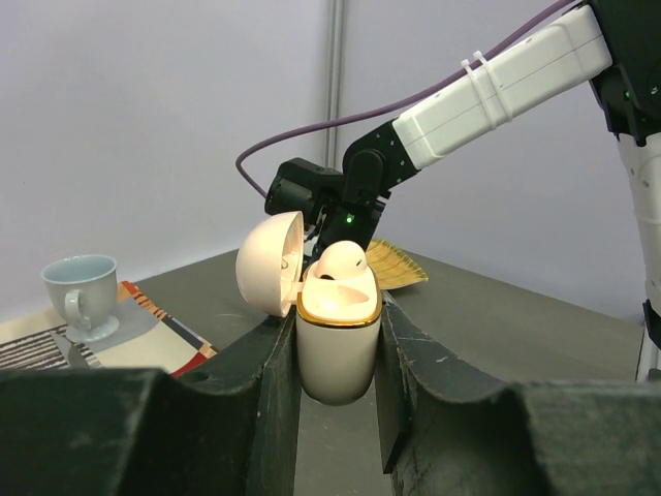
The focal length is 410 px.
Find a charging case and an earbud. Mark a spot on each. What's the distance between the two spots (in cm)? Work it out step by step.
Charging case: at (338, 310), depth ≈ 10.6 cm
Earbud: at (343, 260), depth ≈ 12.2 cm
Offset across the image ≈ 1.3 cm
Depth offset = 12.2 − 10.6 = 1.6 cm
Distance = √(offset across the image² + depth offset²) = √(1.3² + 1.6²) = 2.1 cm
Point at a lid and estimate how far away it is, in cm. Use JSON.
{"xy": [270, 258], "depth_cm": 10.1}
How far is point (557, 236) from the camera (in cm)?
74.9
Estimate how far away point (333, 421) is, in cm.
43.3
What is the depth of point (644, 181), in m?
0.35
